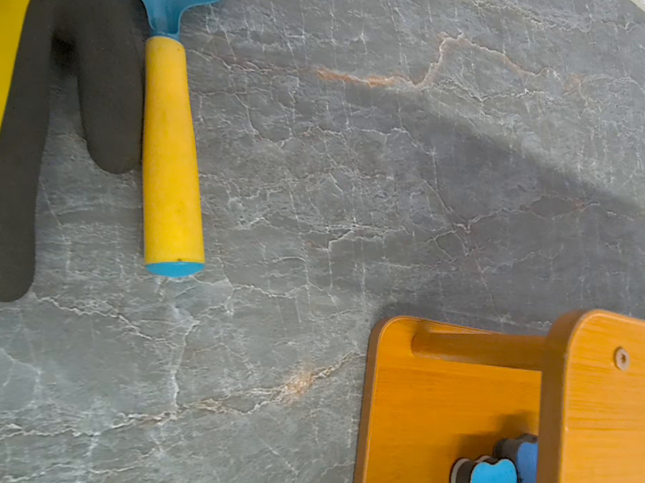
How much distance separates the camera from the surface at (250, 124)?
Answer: The camera is 27.3 centimeters from the surface at (250, 124).
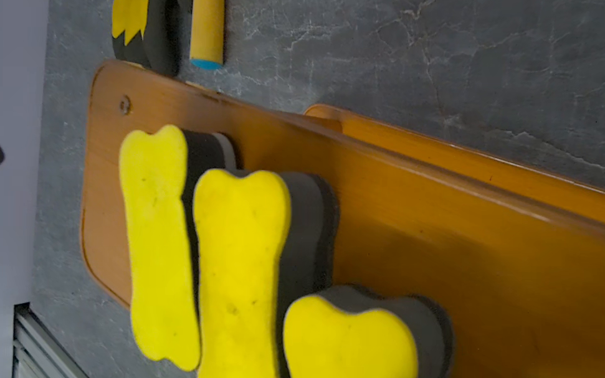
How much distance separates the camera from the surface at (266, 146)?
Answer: The camera is 13.9 centimeters from the surface at (266, 146).
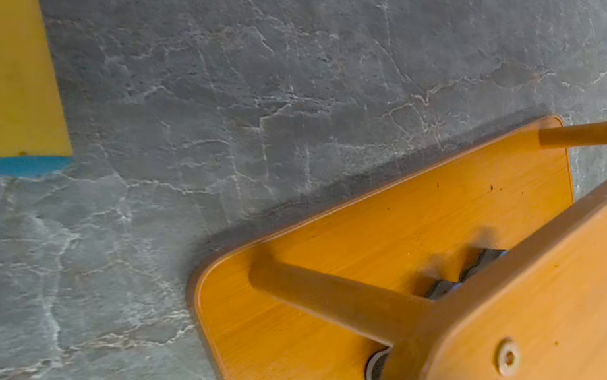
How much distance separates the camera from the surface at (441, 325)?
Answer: The camera is 8.3 centimeters from the surface at (441, 325).
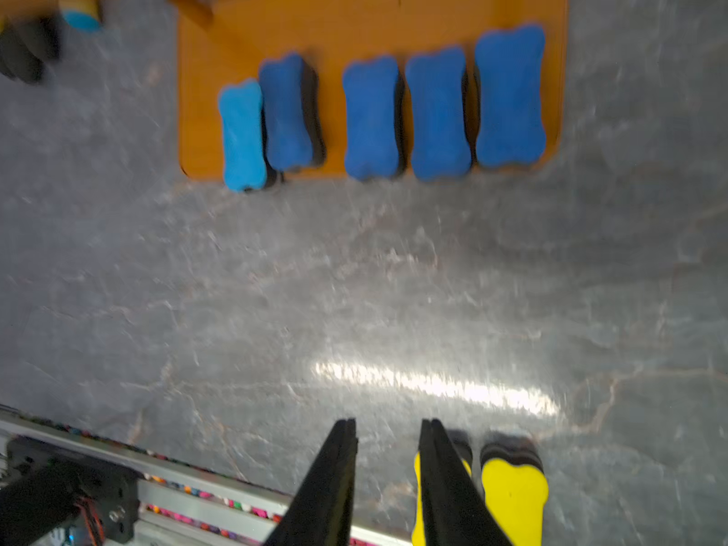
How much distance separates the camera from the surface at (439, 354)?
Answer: The camera is 22.0 centimeters from the surface at (439, 354).
